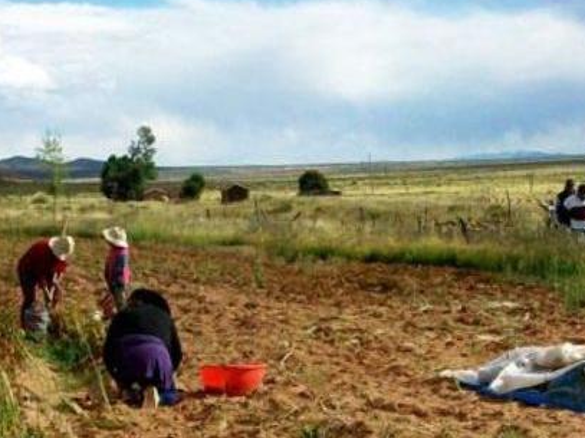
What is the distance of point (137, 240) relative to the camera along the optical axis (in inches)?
1219

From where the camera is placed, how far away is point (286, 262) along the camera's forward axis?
945 inches

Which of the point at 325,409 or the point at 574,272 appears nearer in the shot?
the point at 325,409

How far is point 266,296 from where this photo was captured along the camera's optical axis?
17.8m

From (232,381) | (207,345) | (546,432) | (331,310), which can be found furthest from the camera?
(331,310)

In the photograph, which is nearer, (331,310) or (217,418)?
(217,418)

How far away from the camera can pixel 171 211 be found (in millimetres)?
47816

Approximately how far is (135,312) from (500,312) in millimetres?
6834

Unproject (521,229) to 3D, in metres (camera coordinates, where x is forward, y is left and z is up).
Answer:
(23.44, -4.19, -0.19)

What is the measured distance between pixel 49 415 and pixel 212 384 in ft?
5.42

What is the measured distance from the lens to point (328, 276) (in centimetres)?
2067

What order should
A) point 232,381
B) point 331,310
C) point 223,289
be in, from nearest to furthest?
point 232,381, point 331,310, point 223,289

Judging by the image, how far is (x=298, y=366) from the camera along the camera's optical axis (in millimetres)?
11181

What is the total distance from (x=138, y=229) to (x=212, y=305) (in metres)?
15.7

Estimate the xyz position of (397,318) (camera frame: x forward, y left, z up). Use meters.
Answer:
(14.78, -1.23, -1.17)

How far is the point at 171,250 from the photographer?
90.0ft

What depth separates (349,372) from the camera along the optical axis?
35.4 feet

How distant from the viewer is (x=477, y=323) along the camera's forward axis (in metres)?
14.0

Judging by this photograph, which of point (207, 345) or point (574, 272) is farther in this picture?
point (574, 272)

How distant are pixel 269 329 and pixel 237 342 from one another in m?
1.02

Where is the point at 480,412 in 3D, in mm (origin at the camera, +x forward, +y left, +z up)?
(8870, -1315, -1361)

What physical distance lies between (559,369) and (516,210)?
30.3 metres

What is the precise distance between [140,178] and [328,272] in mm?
57116
